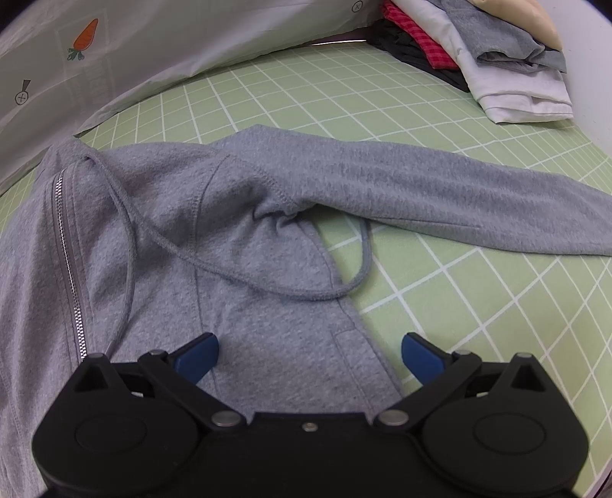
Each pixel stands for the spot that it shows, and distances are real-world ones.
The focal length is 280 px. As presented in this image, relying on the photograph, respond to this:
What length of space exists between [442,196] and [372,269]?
0.08m

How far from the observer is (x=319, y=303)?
0.519ft

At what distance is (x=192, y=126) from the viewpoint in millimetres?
273

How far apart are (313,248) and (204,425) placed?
132mm

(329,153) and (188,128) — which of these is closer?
(329,153)

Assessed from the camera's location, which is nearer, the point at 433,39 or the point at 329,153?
the point at 329,153

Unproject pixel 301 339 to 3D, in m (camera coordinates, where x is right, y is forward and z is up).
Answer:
(-0.006, 0.148, -0.038)

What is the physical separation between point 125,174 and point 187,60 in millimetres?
304

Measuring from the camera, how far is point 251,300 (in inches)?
6.29

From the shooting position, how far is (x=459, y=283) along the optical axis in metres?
0.17

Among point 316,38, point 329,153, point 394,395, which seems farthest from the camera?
point 316,38

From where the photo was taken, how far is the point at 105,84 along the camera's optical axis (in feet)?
0.92

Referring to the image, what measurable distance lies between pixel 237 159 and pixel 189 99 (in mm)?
238

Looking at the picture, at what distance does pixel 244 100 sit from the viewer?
0.30m

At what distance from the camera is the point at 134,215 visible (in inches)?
6.01

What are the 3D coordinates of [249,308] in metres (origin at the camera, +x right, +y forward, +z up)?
(-0.036, 0.157, -0.023)

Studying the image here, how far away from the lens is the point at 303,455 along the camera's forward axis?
1.82 inches

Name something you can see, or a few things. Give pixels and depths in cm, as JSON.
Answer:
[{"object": "grey sleeve", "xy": [440, 199], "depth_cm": 19.2}, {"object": "green mat", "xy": [497, 307], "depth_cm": 16.0}]
